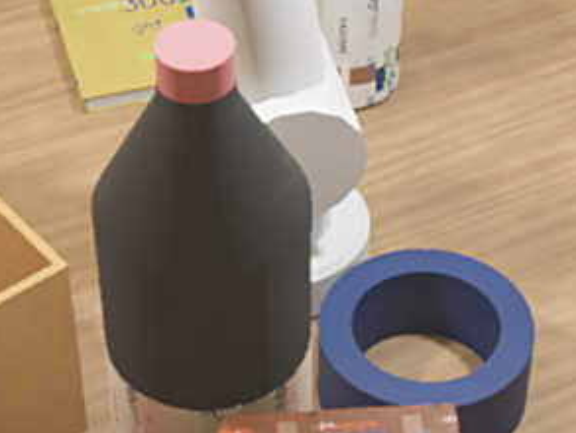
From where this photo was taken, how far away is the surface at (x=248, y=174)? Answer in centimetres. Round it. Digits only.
71

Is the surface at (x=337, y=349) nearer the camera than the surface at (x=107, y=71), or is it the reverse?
surface at (x=337, y=349)

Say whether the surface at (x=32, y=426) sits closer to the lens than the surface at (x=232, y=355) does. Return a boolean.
False

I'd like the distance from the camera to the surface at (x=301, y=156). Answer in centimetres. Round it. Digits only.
94

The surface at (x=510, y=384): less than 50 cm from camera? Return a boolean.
False

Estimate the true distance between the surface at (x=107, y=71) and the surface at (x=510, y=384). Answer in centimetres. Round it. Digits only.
36

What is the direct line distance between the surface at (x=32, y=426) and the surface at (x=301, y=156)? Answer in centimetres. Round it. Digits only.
19

